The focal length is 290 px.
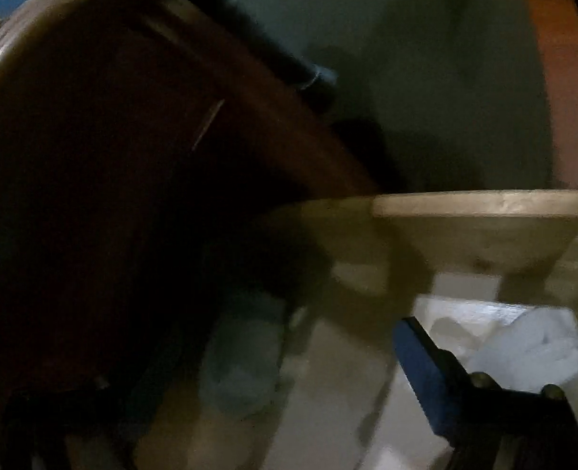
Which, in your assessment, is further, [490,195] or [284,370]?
[284,370]

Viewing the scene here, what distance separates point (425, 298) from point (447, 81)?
0.614 ft

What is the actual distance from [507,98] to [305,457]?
1.103 feet

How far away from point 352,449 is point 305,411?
0.148 feet

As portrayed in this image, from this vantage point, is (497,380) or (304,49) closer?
(497,380)

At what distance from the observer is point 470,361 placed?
0.12 m

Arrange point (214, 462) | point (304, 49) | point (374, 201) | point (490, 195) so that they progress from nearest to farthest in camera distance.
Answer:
point (490, 195), point (374, 201), point (214, 462), point (304, 49)

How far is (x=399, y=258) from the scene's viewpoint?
16.9cm

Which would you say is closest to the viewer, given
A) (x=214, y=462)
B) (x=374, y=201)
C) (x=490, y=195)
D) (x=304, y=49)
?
(x=490, y=195)

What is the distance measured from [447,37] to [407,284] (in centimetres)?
22.5

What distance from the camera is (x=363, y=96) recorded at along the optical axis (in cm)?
23.4

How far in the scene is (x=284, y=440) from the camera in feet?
0.56

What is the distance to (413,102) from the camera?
0.722ft

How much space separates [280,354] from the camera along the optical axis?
20.7 cm

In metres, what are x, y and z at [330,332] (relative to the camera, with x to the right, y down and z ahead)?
(0.028, 0.067, 0.192)

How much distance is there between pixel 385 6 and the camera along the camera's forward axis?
0.20 meters

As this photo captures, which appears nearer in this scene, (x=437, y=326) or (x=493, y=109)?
(x=437, y=326)

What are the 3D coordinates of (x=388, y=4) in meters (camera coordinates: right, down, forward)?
(0.092, -0.216, 0.199)

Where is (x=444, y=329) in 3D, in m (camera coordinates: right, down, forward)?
(0.087, 0.053, 0.142)

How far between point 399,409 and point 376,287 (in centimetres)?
8.1

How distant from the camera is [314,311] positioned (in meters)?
0.21

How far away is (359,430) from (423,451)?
0.04m

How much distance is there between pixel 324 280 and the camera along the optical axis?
0.21m
